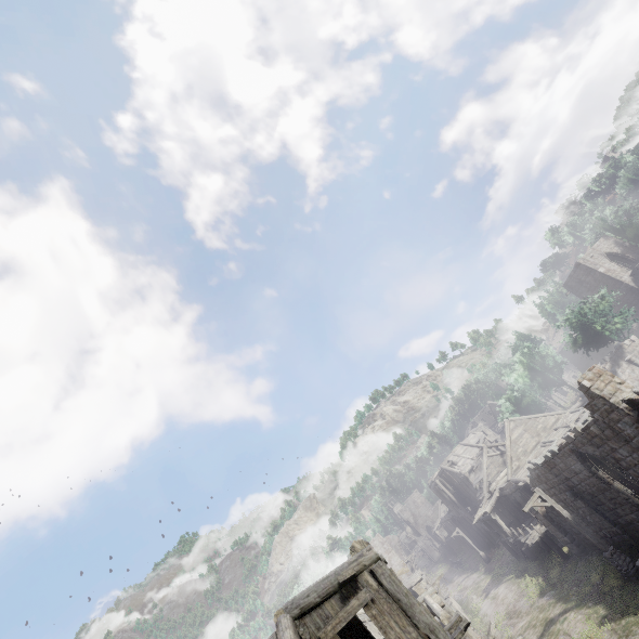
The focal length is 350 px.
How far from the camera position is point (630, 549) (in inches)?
719

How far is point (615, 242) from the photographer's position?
39.2m

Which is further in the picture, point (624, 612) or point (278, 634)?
point (624, 612)

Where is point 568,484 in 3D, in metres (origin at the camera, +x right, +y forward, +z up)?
(14.01, 20.00, -9.31)

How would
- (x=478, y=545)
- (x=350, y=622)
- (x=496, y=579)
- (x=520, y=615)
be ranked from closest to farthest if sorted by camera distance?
(x=350, y=622)
(x=520, y=615)
(x=496, y=579)
(x=478, y=545)

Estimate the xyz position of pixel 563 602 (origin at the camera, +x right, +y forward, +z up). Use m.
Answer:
(13.78, 20.15, -16.00)

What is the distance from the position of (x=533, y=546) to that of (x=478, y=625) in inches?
329

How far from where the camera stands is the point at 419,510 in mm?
75643

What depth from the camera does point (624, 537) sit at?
18.7 m

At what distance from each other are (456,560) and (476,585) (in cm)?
2141

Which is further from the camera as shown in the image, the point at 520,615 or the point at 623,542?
the point at 520,615

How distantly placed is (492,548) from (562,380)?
25.4 m

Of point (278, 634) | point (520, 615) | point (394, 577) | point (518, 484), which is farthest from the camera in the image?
point (518, 484)

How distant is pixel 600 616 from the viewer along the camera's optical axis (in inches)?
643

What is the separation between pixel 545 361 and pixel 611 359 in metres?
11.9

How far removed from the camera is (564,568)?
78.7 ft

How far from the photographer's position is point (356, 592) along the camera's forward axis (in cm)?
786

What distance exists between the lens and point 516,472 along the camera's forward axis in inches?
1187

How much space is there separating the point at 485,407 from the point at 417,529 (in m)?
29.1

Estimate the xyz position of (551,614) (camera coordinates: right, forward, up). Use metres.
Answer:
(13.19, 20.28, -16.77)

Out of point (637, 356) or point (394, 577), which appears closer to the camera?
point (394, 577)

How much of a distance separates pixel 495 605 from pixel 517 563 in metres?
6.06

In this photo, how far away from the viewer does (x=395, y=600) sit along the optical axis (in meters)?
7.65
